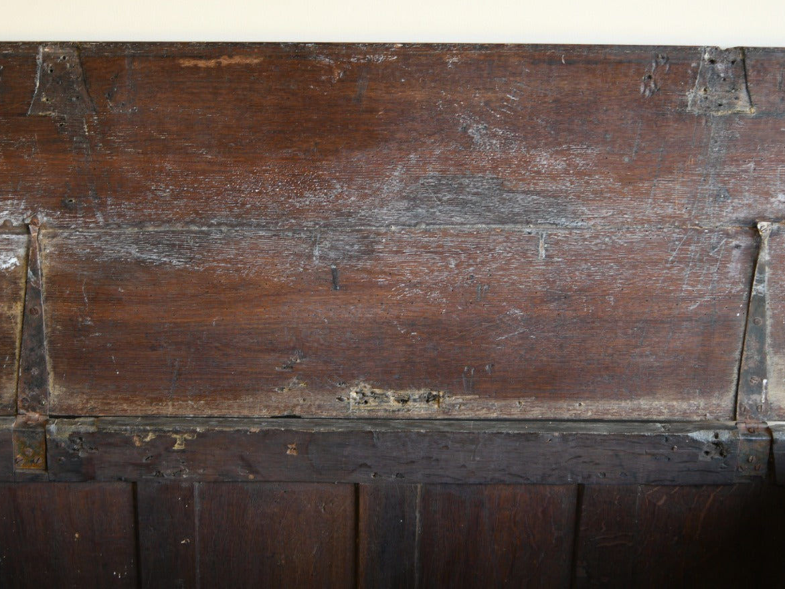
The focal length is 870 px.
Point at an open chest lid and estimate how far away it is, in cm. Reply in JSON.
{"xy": [390, 233], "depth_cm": 109.0}
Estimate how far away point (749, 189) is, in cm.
107.7
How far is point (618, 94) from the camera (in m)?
1.064
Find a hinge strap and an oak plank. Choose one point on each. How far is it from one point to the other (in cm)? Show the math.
Hinge strap: at (32, 367), depth ≈ 110.5 cm
Oak plank: at (383, 134), depth ≈ 107.3 cm
Gap in the image plane ≈ 53.0 cm
Depth gap = 110.5 - 107.3 = 3.2 cm
Distance = sqrt(gap in the image plane^2 + depth gap^2) = sqrt(53.0^2 + 3.2^2) = 53.1 cm
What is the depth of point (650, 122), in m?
1.068
